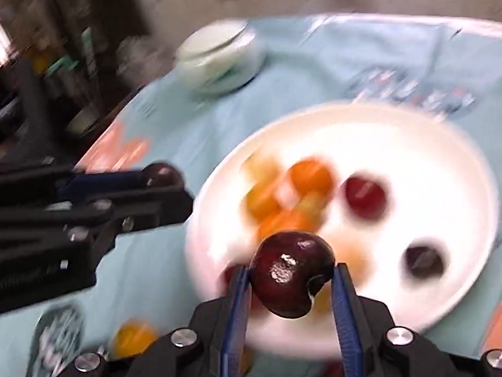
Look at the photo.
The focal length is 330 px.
Question: Find the true width of the red plum.
(A) 0.013 m (B) 0.063 m (C) 0.029 m
Answer: (C)

Question: Compute the depth of the red plum in camera coordinates.
(A) 0.031 m (B) 0.122 m (C) 0.062 m (D) 0.241 m
Answer: (B)

